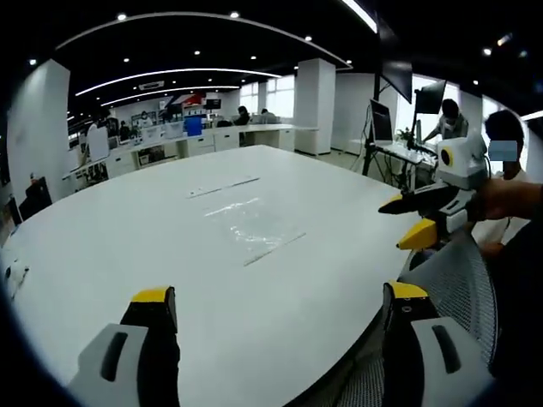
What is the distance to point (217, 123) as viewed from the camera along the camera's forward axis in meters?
3.64

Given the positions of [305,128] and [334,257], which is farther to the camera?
[305,128]

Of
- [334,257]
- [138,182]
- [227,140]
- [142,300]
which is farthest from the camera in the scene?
[227,140]

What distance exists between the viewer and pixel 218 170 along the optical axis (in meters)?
0.81

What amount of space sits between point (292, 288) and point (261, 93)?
6.83 m

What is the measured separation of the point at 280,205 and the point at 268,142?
3.01 metres

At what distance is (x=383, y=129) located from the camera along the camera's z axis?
0.84m

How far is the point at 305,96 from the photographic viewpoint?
396.8 cm

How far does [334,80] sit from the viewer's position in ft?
12.33

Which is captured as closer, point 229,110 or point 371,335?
point 371,335

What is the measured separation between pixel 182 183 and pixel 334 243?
60.2 cm

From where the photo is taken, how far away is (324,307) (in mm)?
240

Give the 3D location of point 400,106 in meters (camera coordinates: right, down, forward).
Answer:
(3.223, -2.458, 3.228)

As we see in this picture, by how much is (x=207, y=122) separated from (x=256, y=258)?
197.93 inches

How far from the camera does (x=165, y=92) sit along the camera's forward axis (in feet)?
15.94

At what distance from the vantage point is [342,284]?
0.915 feet

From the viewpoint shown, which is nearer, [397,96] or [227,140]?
[227,140]

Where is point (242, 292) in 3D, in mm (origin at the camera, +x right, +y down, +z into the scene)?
(-48, 144, 267)

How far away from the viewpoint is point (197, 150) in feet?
7.54

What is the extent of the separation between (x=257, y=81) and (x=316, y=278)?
7209 mm

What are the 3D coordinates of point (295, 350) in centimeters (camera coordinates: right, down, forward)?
(3.0, 19.3, 17.8)

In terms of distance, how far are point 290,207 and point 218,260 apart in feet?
0.86

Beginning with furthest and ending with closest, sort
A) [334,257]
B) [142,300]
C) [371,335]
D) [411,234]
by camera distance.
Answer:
[334,257] → [371,335] → [411,234] → [142,300]
